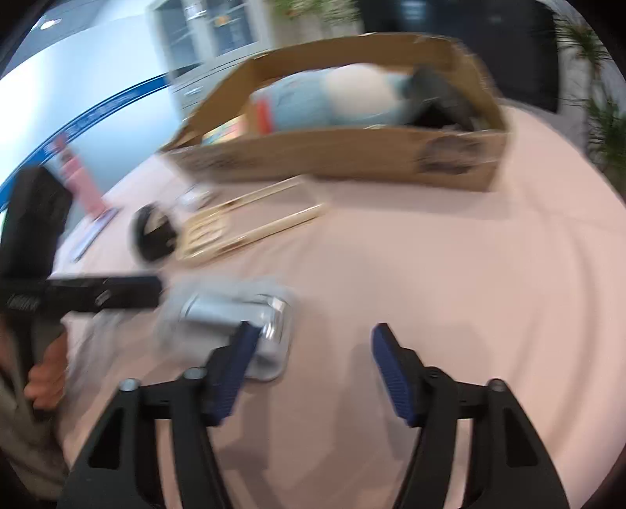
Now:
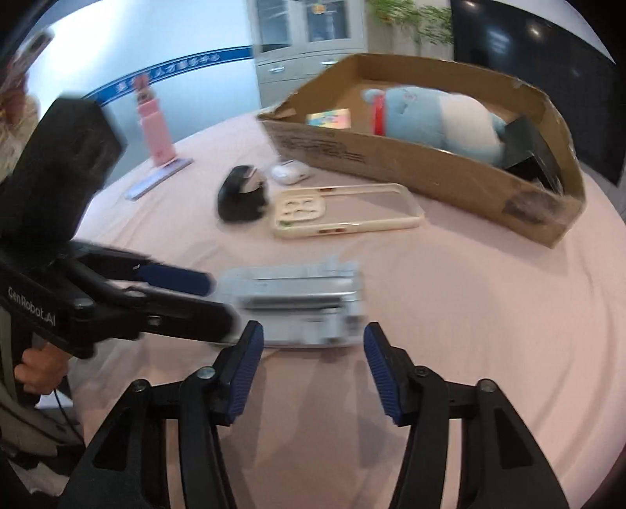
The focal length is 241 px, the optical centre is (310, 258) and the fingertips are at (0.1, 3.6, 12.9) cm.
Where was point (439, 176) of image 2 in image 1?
[337, 155]
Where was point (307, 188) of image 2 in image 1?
[212, 208]
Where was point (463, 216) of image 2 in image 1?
[377, 188]
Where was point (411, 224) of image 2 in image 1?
[312, 214]
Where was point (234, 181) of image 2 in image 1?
[139, 225]
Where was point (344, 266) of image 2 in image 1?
[250, 278]
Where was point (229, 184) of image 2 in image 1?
[136, 228]
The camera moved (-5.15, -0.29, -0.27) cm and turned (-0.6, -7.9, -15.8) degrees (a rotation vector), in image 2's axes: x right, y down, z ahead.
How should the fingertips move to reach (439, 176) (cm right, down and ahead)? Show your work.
Match in image 1: (337, 155)
Lens distortion: too large to triangulate
Depth by eye ≈ 21.1 cm
Right of the camera ≈ 13.2 cm
Down from the camera ≈ -8.4 cm
Offset = (right, down, depth) − fingertips = (13.2, -8.4, 21.1) − (0.1, 3.6, 12.9) = (13.1, -12.0, 8.2) cm
Between the fingers? no
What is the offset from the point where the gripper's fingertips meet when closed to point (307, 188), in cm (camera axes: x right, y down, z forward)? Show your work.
Match in image 1: (212, 208)
Lens distortion: too large to triangulate
Depth by eye ≈ 26.8 cm
Right of the camera ≈ -0.3 cm
Down from the camera ≈ -8.1 cm
Offset = (right, down, depth) − fingertips = (-0.3, -8.1, 26.8) − (0.1, 3.6, 12.9) = (-0.4, -11.7, 13.9) cm
Between the fingers? no
